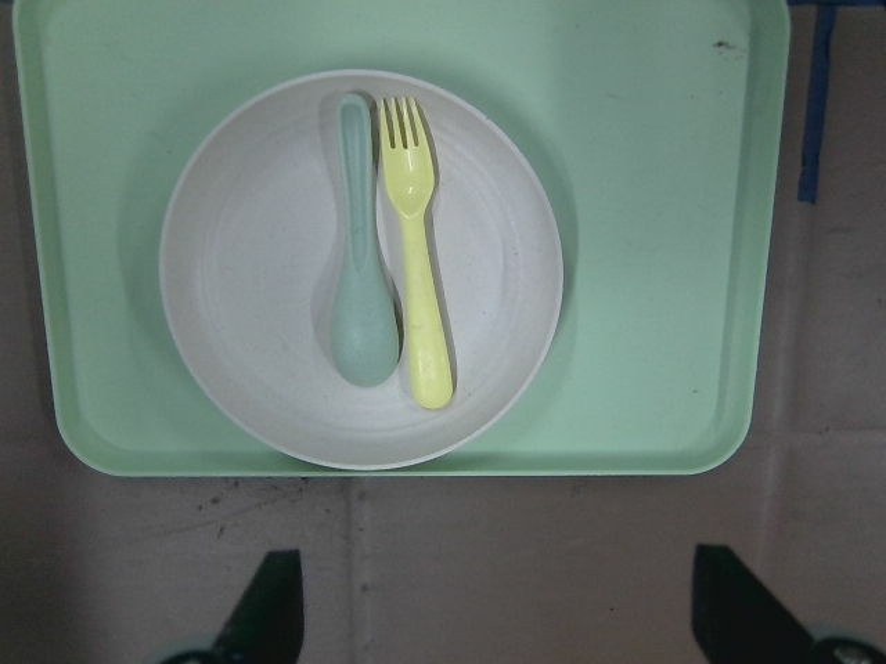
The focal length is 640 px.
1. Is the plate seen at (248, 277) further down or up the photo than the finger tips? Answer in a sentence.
The plate seen at (248, 277) is further up in the photo.
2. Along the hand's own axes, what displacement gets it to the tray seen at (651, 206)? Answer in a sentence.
Shift 0.094 meters right, 0.106 meters up and 0.191 meters forward.
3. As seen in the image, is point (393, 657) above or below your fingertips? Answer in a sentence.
In the image, point (393, 657) is below the fingertips.
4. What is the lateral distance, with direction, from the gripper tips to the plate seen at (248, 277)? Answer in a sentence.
It's 0.116 meters left.
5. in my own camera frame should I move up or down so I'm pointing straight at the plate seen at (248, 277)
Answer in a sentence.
Head up to aim at the plate seen at (248, 277).
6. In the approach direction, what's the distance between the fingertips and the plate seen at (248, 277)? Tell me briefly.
Looks like 0.180 meters.
